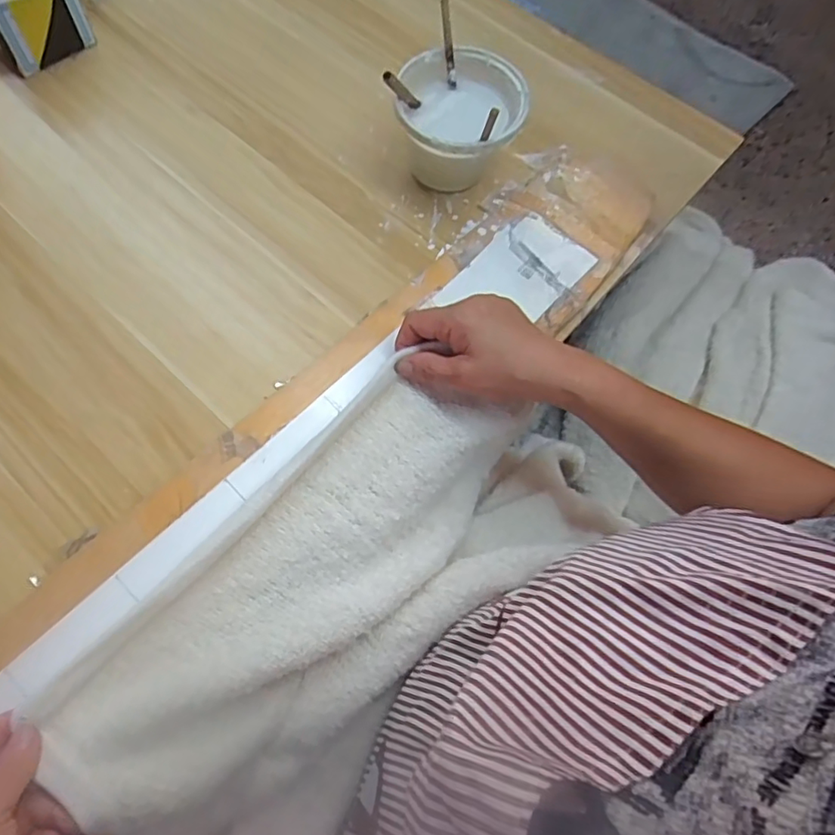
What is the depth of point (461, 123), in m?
0.484
